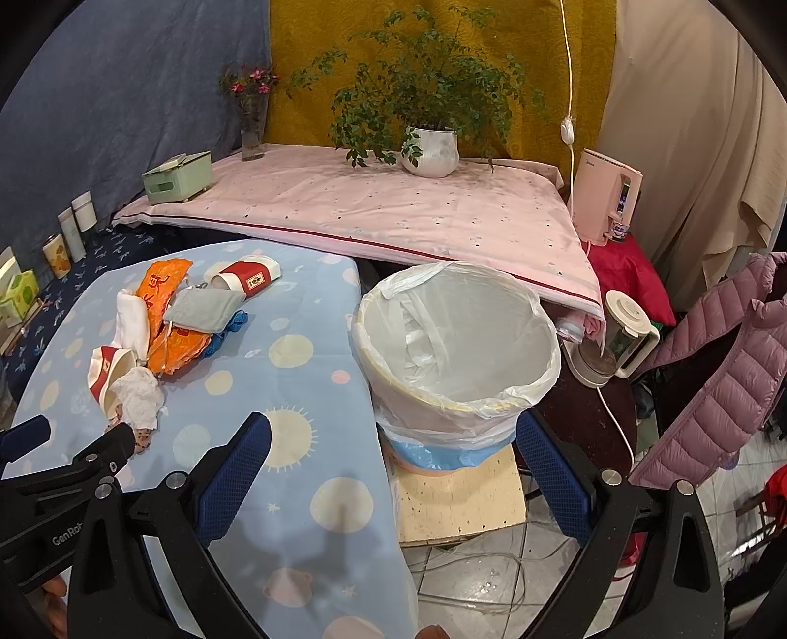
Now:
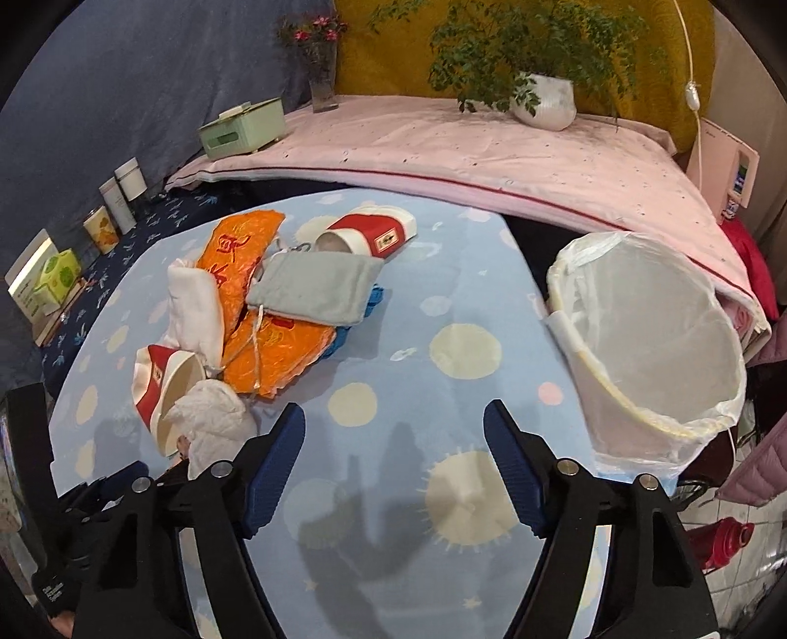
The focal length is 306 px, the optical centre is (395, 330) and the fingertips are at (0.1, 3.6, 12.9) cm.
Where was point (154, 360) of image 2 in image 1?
[104, 356]
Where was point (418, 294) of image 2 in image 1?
[271, 317]
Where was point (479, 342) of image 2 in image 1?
[301, 345]
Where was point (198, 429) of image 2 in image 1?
[129, 392]
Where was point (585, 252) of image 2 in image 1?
[405, 281]
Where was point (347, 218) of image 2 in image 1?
[234, 265]
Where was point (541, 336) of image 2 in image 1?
[346, 341]
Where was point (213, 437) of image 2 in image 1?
[138, 398]
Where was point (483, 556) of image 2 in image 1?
[282, 476]
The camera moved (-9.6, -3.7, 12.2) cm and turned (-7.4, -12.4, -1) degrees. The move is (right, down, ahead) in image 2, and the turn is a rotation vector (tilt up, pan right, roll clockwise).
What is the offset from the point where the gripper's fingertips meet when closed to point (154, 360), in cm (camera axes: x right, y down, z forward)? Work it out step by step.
Same point in image 1: (104, 356)
Lens distortion: too large to triangulate
Estimated depth ~ 20.5 cm
Right of the camera ~ -21.2 cm
Down from the camera ~ 2.6 cm
Offset = (right, down, depth) - fingertips = (-21.2, 2.6, 20.5) - (0.1, 3.6, 12.9) = (-21.3, -1.0, 7.6) cm
Would closing now pinch that exact spot? no
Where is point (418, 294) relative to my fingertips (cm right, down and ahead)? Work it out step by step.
Same point in image 1: (271, 317)
Lens distortion: too large to triangulate
Estimated depth ~ 26.4 cm
Right of the camera = (x - centre x) * depth / focal length = (418 - 395) * 26.4 / 306 = 2.0 cm
Down from the camera = (y - centre y) * depth / focal length = (294 - 330) * 26.4 / 306 = -3.1 cm
Offset = (right, down, depth) - fingertips = (2.0, -3.1, 26.4) - (0.1, 3.6, 12.9) = (1.9, -6.7, 13.5) cm
Would closing now pinch that exact spot? no
